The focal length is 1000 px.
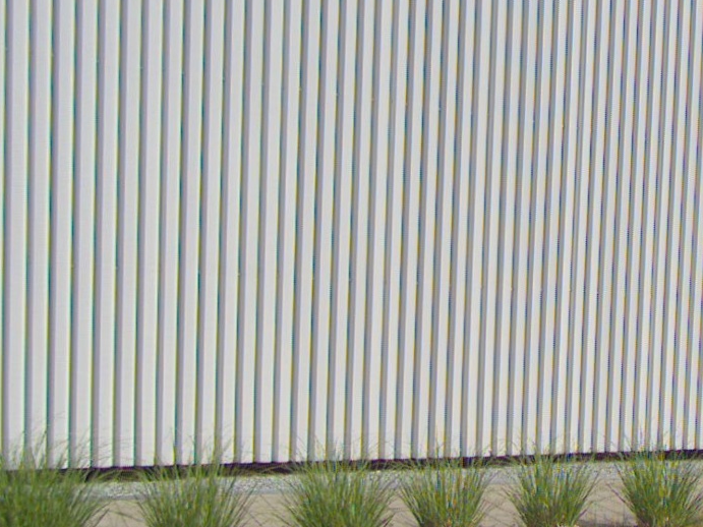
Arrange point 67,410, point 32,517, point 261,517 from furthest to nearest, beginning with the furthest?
point 67,410 > point 261,517 > point 32,517

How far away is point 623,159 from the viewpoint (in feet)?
30.0

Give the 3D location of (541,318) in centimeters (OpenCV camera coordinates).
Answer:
(170, 46, 880)

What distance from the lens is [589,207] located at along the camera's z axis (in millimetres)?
8941

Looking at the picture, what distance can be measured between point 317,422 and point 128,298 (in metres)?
1.72

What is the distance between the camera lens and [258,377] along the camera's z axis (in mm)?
7933

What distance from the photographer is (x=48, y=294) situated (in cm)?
752

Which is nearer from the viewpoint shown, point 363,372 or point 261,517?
point 261,517

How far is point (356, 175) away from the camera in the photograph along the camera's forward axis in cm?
823

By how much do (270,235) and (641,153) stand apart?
3593 millimetres

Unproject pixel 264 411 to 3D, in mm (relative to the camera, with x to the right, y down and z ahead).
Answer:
(-676, 1126, 7985)

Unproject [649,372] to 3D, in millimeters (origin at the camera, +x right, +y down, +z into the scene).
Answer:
(2818, 977, 9163)

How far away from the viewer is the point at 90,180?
24.9ft

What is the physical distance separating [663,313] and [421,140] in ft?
9.45

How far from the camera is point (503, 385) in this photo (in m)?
8.67

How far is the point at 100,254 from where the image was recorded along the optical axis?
7.60 metres

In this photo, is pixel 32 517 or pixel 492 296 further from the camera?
pixel 492 296

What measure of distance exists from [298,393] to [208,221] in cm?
145

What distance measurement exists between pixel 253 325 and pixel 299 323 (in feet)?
1.17

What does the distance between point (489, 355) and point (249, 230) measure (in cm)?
230

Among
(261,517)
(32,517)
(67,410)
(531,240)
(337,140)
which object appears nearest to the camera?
(32,517)

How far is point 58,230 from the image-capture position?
7.58 meters
